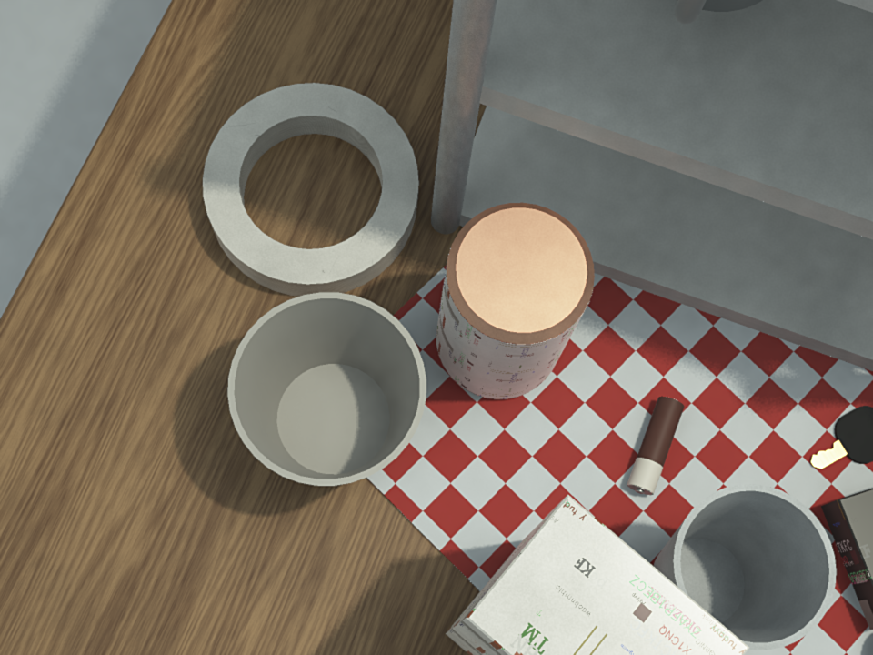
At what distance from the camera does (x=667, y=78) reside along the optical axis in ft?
1.771

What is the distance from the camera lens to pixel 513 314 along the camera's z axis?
559 mm

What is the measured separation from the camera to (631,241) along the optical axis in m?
0.683

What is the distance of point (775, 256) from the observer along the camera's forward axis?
0.684 m

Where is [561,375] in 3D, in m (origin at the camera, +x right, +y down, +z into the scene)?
(0.066, 0.025, 0.679)

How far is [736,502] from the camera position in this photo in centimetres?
58.3

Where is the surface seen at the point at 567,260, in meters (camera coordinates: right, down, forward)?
(0.058, -0.030, 0.567)

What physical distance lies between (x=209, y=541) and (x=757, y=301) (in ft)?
1.020

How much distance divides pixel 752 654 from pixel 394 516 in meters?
0.193

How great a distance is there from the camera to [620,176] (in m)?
0.692

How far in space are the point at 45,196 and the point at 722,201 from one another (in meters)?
0.865

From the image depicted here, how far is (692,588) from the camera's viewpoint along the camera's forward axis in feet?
2.125

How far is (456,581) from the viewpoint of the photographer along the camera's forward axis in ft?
2.132

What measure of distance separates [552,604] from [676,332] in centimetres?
24.4

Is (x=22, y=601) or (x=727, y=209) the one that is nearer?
(x=22, y=601)

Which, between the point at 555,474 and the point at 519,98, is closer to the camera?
the point at 519,98

